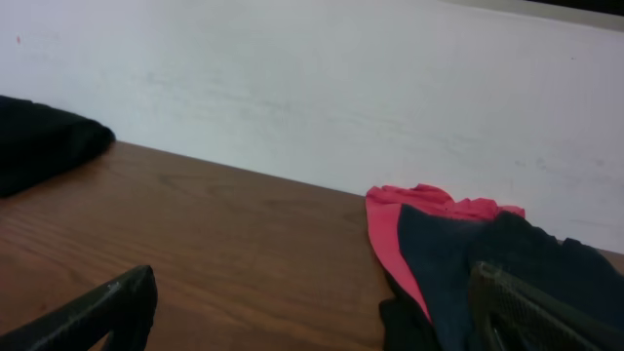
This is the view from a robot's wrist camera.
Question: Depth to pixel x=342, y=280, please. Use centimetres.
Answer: Depth: 40.3 centimetres.

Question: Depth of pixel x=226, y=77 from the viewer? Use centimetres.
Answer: Approximately 57.6 centimetres.

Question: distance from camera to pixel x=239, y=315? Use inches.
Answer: 12.9 inches, roughly.

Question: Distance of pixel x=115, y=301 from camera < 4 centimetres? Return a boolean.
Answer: False

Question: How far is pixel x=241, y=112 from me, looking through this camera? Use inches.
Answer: Maybe 23.5 inches.

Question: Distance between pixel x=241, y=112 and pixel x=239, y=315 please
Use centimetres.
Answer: My estimate is 38.0 centimetres.

